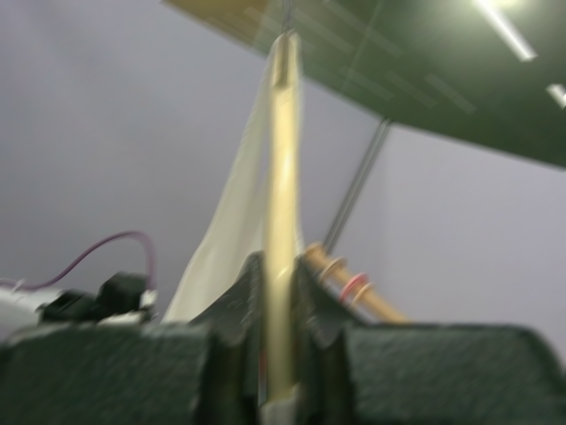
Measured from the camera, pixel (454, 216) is 34.1 inches away.
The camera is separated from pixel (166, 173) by 34.3 inches.
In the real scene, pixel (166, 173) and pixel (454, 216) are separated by 28.8 inches, point to point.
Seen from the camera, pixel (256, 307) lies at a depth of 3.6 inches.
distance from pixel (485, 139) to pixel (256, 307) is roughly 167.5 inches
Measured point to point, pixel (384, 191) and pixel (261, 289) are 40.1 inches apart.
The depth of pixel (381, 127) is 44.5 inches.
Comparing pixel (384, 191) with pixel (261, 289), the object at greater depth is pixel (384, 191).
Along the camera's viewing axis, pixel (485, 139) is 144.7 inches out.
